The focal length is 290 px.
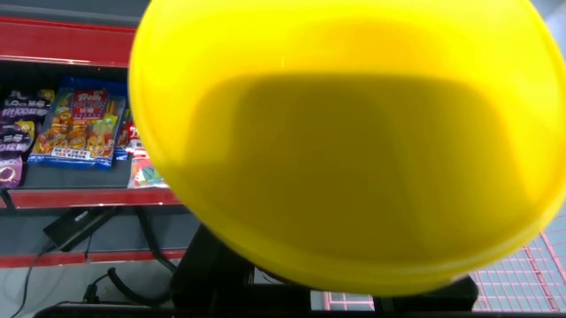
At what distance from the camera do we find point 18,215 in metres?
0.910

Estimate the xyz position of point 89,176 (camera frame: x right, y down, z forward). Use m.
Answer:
(-0.411, 0.035, 0.622)

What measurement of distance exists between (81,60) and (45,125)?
460mm

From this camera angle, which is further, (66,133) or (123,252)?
(123,252)

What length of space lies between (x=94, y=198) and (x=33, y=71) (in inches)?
13.81

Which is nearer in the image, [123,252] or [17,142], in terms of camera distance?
[17,142]

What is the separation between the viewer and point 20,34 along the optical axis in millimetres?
274

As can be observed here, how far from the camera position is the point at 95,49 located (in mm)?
289

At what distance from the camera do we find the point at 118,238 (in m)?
0.934

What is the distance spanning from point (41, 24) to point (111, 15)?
6.2cm

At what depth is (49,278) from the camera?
3.055ft

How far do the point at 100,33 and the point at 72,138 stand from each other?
448mm

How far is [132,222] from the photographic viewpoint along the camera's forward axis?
37.79 inches

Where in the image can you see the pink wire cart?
[531,283]

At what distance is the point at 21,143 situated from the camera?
0.622 meters

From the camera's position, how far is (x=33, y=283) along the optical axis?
3.034 feet

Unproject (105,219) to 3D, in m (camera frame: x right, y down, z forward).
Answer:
(-0.575, 0.196, 0.949)

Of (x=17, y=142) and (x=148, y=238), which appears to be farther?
(x=148, y=238)
